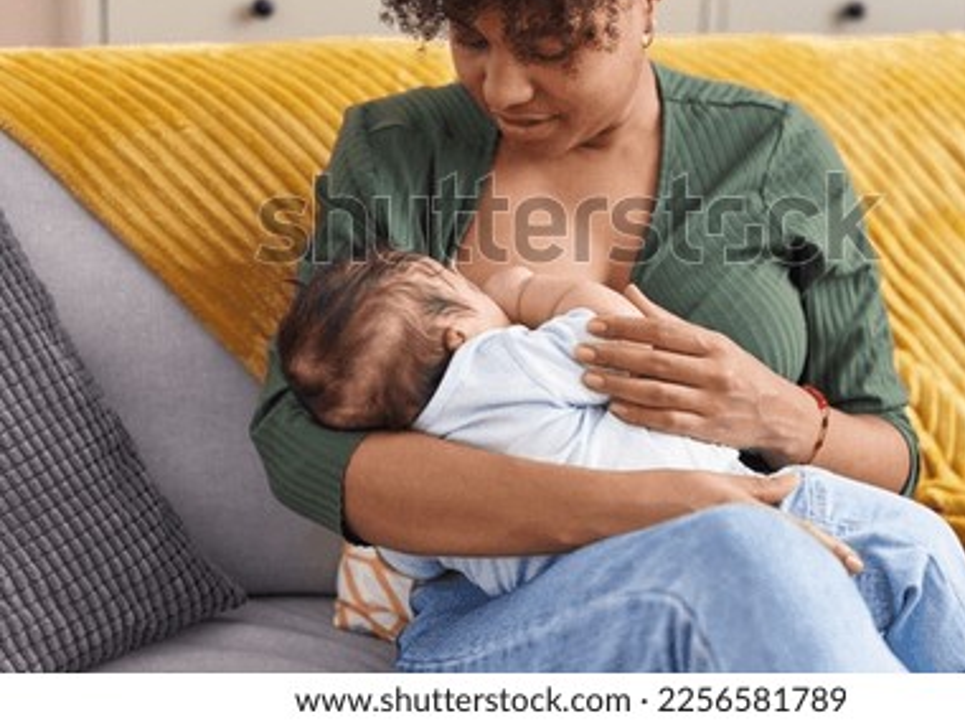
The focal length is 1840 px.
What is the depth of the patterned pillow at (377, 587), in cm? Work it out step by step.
Endpoints: (373, 548), (374, 637)
Real size ≈ 8.0 cm
Apparent size = √((374 − 373)² + (637 − 548)²) = 89 px
Distance from the camera = focal length × real size / apparent size = 1840 × 8.0 / 89 = 165.4 cm
